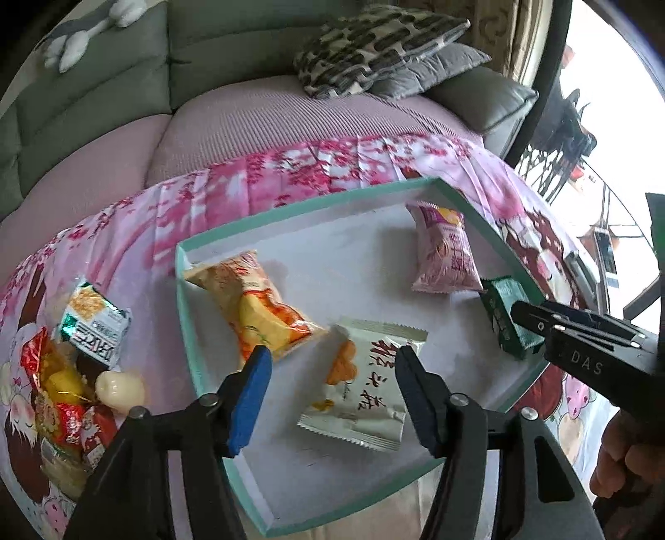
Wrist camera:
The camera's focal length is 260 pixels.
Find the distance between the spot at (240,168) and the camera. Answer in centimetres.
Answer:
29.1 cm
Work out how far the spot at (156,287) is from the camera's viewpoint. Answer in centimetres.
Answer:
19.8 cm
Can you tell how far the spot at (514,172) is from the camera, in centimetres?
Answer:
36.2 cm
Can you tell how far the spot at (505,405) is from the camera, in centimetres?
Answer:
14.2 cm
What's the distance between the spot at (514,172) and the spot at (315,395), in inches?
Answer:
20.0 in
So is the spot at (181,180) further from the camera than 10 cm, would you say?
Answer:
yes
